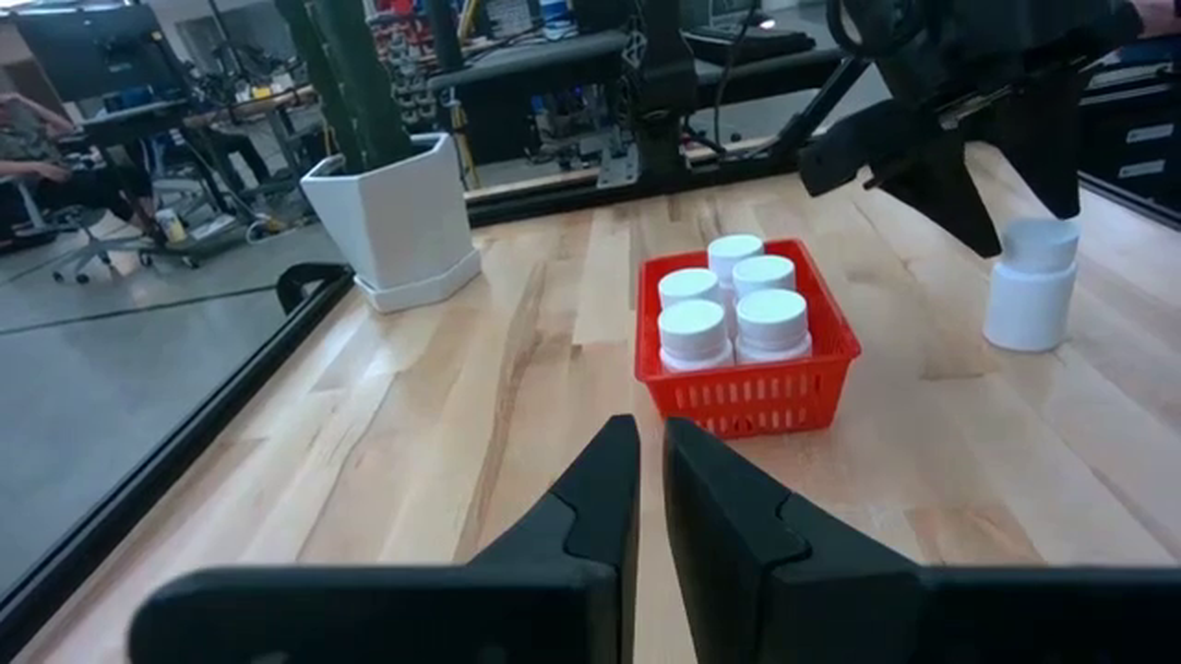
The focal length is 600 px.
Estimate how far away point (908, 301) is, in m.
0.377
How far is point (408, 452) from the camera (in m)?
0.354
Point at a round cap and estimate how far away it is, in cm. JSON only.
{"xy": [764, 273], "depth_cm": 32.4}
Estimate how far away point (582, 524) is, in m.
0.066
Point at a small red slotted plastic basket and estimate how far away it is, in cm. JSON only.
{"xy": [757, 399], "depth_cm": 30.6}
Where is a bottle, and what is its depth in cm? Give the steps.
Position in the image: (694, 342)
Edge pixels: (691, 300), (699, 370)
Apparent size = sqrt((699 - 691)^2 + (370 - 300)^2) = 70 px
Physical size: about 3.7 cm
Distance = focal length * physical size / apparent size = 600 * 3.7 / 70 = 31.7 cm
